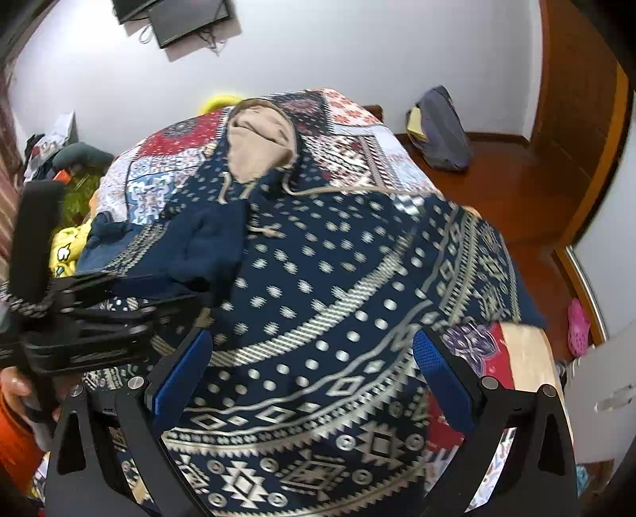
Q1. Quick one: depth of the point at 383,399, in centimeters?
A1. It's roughly 15.2 cm from the lens.

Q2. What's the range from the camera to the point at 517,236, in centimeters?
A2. The camera is 81.1 cm from the point at 517,236.

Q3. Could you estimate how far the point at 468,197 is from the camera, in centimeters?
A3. It's about 98.1 cm away.

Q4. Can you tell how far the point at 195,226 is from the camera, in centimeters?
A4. Maybe 29.4 cm.

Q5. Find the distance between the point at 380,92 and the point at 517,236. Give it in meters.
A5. That's roughly 1.024 m.

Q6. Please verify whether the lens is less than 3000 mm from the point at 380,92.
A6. yep

